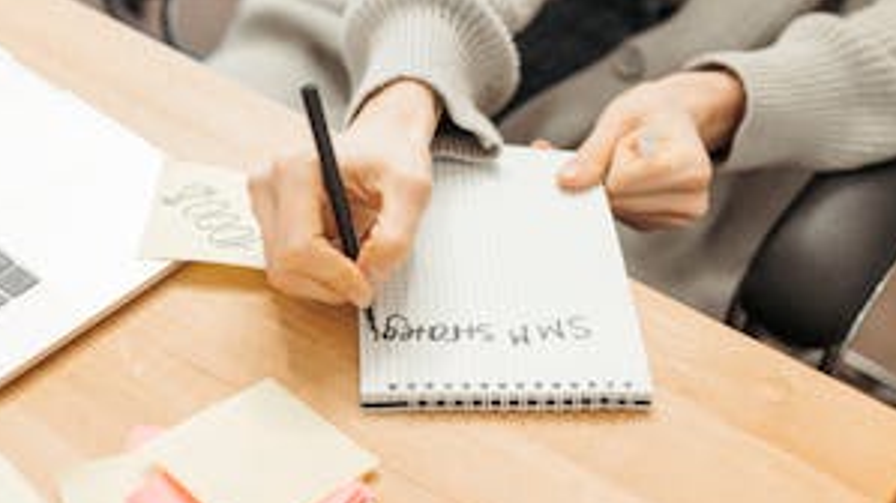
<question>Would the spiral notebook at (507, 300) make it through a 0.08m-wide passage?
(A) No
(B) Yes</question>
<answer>A</answer>
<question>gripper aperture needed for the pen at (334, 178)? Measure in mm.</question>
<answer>7mm</answer>
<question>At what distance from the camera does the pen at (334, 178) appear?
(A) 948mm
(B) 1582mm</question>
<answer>A</answer>
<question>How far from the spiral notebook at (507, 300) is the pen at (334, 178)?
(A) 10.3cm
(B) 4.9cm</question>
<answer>A</answer>
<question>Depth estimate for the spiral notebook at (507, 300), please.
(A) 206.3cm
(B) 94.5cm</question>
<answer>B</answer>
